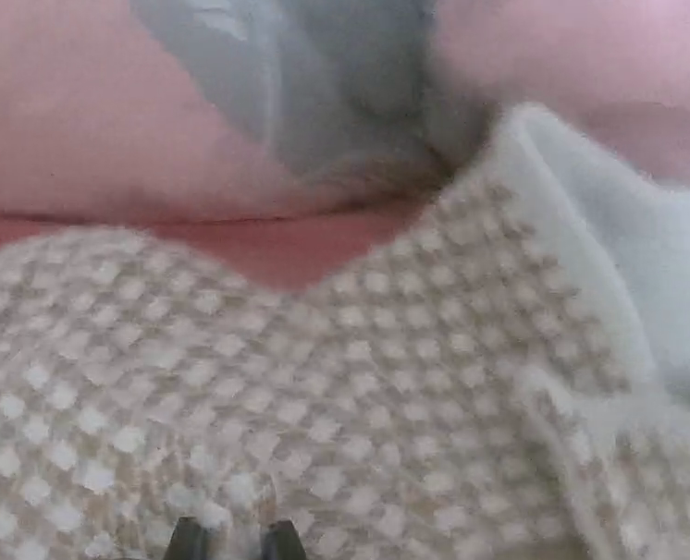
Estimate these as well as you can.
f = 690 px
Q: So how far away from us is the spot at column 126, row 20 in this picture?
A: 7.5 in.
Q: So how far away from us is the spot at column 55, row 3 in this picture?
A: 7.4 in.
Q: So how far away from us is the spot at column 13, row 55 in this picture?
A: 7.6 in.
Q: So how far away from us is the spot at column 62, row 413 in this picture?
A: 6.4 in.
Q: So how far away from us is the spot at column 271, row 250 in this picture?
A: 9.3 in.
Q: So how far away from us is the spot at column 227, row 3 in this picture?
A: 7.4 in.
